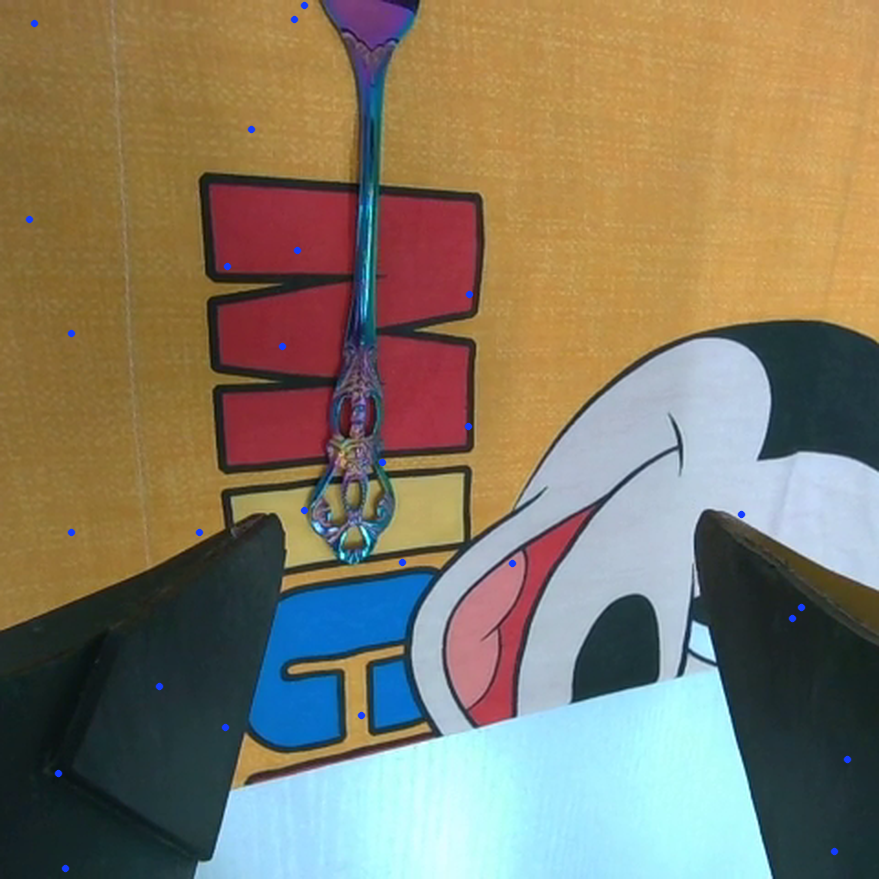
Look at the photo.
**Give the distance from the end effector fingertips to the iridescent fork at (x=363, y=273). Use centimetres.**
Distance is 8.1 cm.

